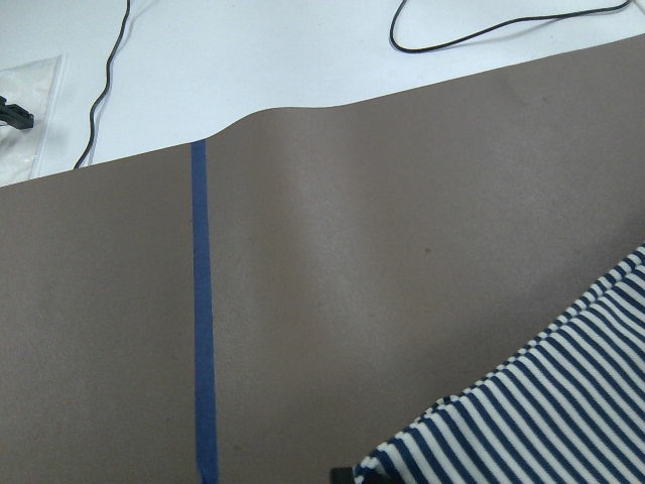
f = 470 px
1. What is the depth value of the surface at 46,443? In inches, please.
8.8 inches
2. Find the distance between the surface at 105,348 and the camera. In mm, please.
245 millimetres
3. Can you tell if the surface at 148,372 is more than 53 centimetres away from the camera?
Nope
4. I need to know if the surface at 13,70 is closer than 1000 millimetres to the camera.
Yep
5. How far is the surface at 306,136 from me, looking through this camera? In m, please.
0.296 metres
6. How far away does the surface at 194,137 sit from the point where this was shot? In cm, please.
46.6 centimetres
